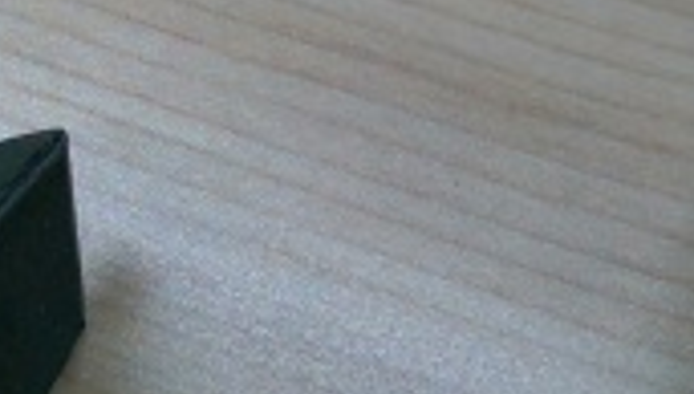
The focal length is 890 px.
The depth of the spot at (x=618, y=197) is 10.7 centimeters.
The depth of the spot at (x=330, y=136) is 11.1 centimeters.
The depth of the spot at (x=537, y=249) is 10.5 centimeters.
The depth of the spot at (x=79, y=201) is 10.8 centimeters.
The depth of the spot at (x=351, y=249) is 10.5 centimeters.
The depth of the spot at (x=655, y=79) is 11.4 centimeters.
